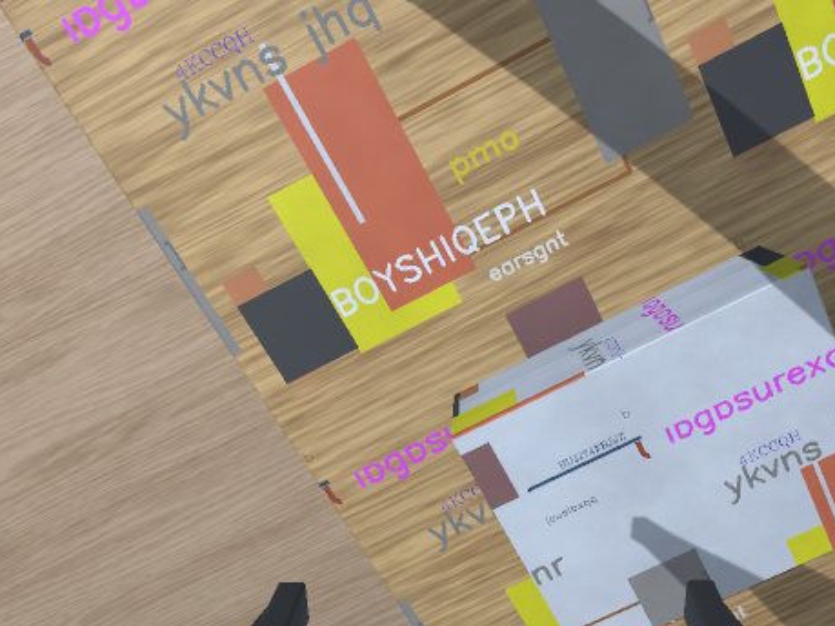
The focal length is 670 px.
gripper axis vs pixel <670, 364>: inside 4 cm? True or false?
False.

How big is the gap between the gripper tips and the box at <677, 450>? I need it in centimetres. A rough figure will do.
~17 cm.

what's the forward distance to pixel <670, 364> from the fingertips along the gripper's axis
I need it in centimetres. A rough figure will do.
~15 cm.

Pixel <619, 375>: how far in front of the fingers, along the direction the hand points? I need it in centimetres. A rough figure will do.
~14 cm.

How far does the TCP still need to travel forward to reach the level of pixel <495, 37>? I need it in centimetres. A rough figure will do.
~20 cm.

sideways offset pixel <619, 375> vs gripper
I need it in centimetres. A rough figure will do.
Right: 5 cm.

